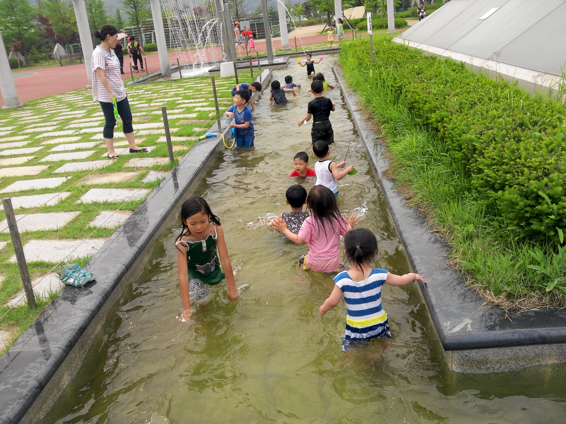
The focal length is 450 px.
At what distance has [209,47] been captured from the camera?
120ft

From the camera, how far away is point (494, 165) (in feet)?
13.1

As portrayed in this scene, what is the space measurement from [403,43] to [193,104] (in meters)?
6.69

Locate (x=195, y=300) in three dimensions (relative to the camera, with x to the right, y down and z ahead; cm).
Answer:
(-76, 77, 393)

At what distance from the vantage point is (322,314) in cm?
323

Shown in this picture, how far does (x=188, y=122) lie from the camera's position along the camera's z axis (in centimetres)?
1003

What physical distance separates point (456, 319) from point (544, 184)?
1229mm

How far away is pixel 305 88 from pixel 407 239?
1136 cm

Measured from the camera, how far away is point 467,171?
488 centimetres

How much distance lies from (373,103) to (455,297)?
6180 mm

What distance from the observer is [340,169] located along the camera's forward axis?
7.04 m

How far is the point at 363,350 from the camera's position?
323 centimetres

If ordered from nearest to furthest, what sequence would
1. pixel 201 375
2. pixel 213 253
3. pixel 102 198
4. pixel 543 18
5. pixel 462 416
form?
pixel 462 416 < pixel 201 375 < pixel 213 253 < pixel 102 198 < pixel 543 18

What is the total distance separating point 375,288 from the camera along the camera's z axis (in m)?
3.06

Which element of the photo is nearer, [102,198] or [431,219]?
[431,219]

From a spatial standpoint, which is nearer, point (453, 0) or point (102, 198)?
point (102, 198)

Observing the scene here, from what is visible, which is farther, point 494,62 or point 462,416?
point 494,62

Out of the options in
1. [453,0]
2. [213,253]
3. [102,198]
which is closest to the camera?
[213,253]

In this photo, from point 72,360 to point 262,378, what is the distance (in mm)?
1424

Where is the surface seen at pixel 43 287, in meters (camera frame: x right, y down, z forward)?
(-2.16, 0.68, 4.08)

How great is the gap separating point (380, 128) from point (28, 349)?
6.32 metres

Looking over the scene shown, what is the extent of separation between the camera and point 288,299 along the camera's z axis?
4.04 metres

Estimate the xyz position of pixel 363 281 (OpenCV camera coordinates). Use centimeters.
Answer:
(53, 46, 302)
